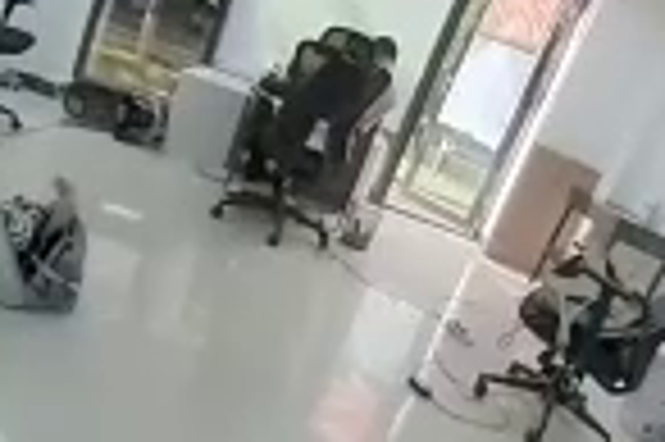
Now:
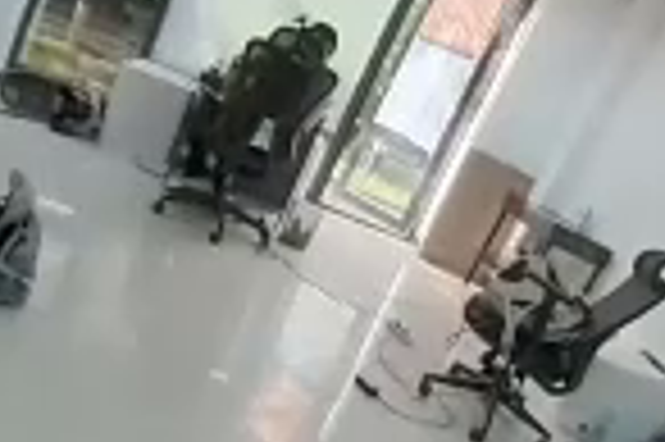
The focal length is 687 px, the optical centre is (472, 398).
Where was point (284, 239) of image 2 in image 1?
[344, 240]
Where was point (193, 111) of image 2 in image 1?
[249, 116]
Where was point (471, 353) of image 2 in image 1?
[528, 352]
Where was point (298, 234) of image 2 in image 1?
[358, 235]
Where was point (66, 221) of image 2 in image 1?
[132, 227]
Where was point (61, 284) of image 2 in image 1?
[128, 290]
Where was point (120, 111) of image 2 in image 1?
[182, 118]
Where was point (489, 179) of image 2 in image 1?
[554, 175]
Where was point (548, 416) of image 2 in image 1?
[609, 417]
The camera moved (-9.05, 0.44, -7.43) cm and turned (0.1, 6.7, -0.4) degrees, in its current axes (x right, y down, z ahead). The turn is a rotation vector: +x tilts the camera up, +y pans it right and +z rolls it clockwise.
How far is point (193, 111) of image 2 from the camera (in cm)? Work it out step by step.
Match in image 1: (249, 116)
Lens distortion: too large to triangulate
Depth ≈ 328.5 cm
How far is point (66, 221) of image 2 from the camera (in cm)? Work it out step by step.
Match in image 1: (132, 227)
Lens distortion: too large to triangulate
Depth ≈ 263.2 cm
